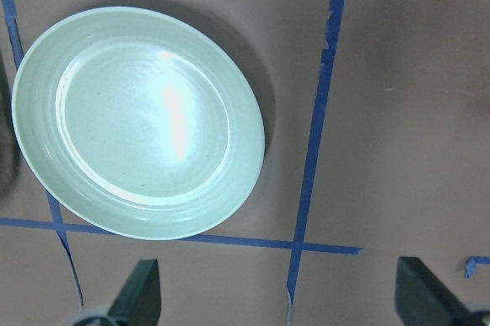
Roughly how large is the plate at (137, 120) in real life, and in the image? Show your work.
Actual span ~ 19.2 cm
Edge pixels: (33, 44), (242, 201)
Span in the image = sqrt((242 - 33)**2 + (201 - 44)**2) = 261 px
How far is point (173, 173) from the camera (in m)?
0.34
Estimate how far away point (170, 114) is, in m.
0.32
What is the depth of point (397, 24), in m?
0.28
